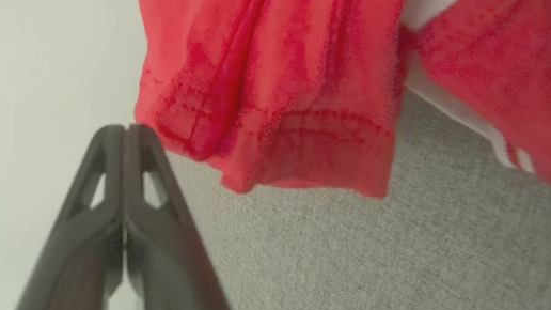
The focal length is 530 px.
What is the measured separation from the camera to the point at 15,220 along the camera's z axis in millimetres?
598

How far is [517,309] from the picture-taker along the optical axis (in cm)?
21.3

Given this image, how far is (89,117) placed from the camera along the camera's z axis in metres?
0.580

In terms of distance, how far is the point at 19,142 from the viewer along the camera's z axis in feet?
1.826

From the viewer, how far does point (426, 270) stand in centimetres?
23.8

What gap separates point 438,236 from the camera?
23.2 centimetres

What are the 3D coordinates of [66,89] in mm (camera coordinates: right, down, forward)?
(-231, -71, 554)

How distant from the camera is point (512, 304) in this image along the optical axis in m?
0.213

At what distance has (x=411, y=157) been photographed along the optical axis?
23.4cm

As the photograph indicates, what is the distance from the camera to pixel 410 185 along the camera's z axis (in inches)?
9.33
